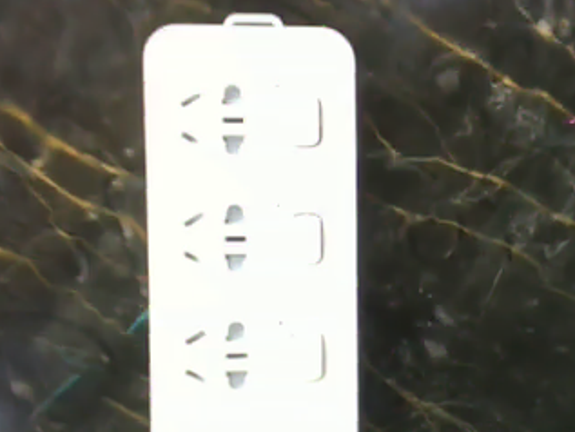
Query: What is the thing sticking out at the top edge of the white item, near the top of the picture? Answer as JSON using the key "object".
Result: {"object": "small white loop or tab"}
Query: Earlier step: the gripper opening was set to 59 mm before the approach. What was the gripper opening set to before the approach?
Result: 59 mm
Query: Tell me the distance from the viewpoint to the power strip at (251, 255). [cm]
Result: 29.4 cm
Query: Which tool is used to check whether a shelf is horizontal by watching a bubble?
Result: A spirit level
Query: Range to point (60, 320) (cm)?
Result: 32.7 cm
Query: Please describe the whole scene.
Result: A white power strip lies on a dark, marble-patterned surface with golden and pale veins. Three rows of sockets are visible, each with a rounded switch-like shape to its right. The lower end of the strip runs out of the picture.
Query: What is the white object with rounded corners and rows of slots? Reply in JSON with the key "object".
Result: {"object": "power strip"}
